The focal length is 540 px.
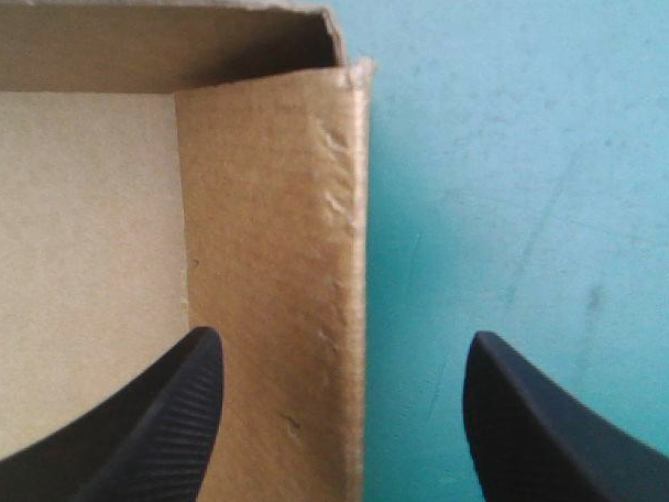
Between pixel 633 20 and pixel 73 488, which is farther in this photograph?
pixel 633 20

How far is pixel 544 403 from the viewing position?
90mm

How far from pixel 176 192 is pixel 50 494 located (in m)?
0.16

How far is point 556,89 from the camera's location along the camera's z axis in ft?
0.65

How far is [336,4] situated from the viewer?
0.641 feet

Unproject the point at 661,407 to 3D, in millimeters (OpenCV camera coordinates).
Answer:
(129, 62, 218)

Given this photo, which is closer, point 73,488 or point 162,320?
point 73,488

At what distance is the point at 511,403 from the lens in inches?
3.75

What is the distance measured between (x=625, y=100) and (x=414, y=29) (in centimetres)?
8.1

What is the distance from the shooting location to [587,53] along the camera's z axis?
0.19 metres

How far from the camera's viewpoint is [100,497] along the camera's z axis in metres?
0.07

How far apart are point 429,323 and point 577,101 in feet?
0.33

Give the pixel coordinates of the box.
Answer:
(274, 263)

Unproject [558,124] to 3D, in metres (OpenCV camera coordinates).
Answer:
(0.083, -0.047, 0.200)

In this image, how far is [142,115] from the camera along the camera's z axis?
208mm

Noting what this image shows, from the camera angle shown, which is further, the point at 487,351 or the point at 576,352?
the point at 576,352

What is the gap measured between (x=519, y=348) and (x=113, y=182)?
0.567ft

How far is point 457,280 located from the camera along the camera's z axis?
0.21 metres
